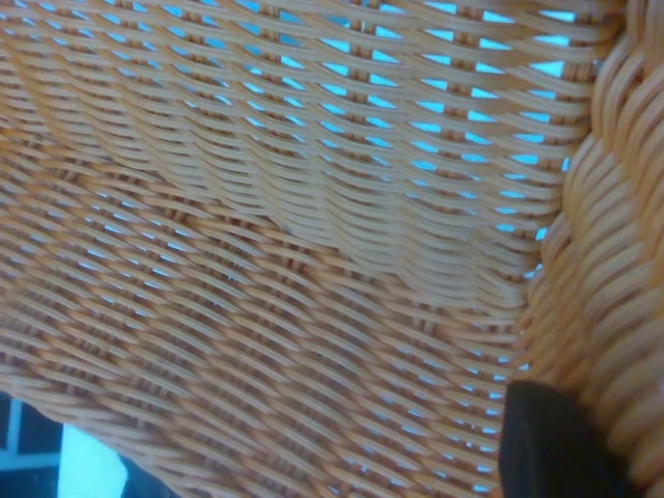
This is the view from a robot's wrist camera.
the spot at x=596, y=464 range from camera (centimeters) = 9
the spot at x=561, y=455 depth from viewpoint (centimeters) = 9
